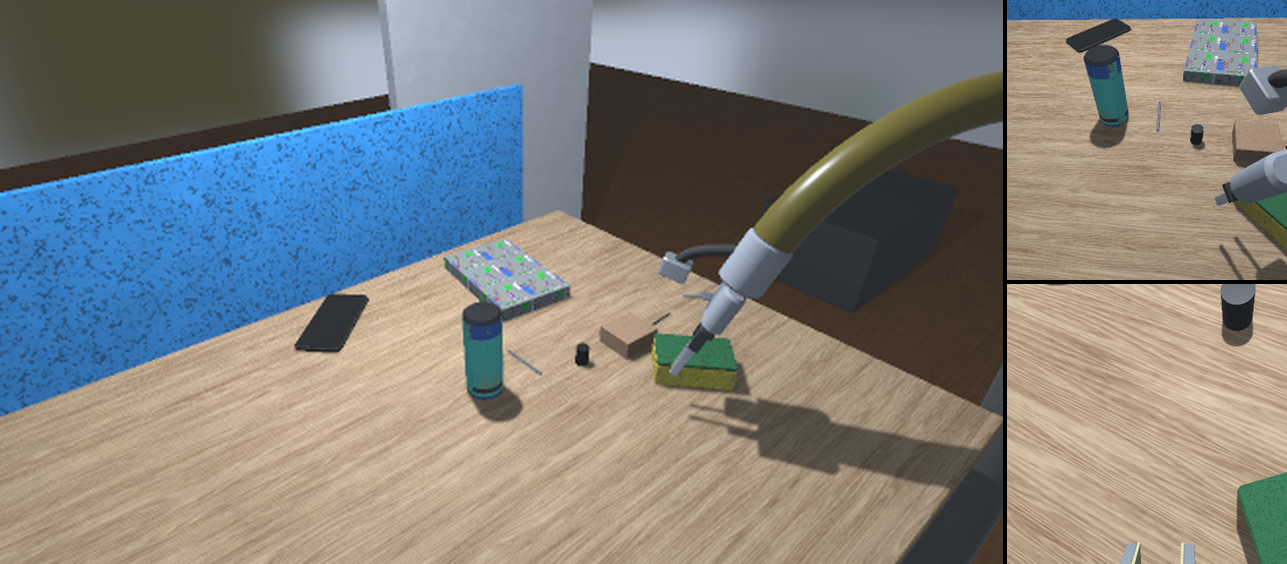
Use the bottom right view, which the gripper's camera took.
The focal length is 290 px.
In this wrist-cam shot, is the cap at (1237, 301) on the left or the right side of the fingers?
Going by the photo, right.
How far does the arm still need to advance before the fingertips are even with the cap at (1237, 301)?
It's 69 millimeters.
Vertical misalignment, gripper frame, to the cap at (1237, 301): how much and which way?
Roughly 111 millimeters up.
